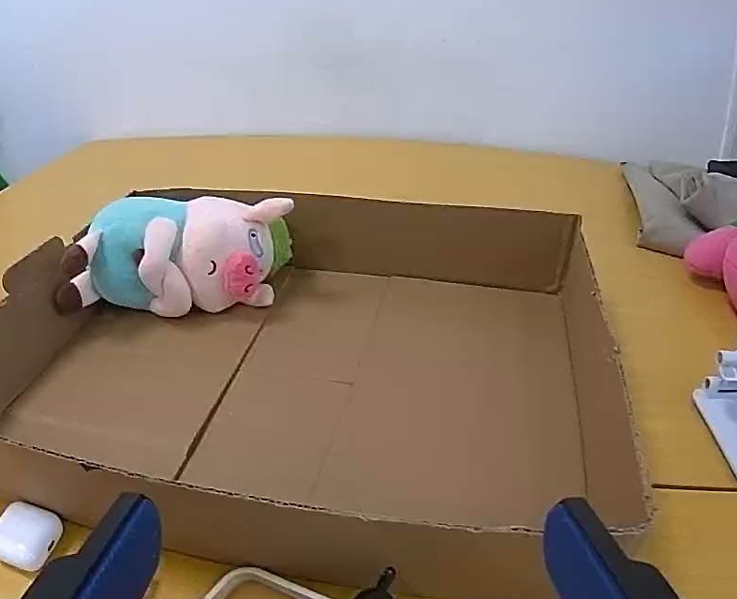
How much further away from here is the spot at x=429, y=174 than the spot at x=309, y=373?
17.2 inches
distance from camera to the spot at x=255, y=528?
9.9 inches
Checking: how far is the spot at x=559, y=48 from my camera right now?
36.0 inches
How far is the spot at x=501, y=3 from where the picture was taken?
35.1 inches
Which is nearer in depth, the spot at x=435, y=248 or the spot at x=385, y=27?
The spot at x=435, y=248
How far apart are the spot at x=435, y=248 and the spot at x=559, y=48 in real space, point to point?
24.1 inches
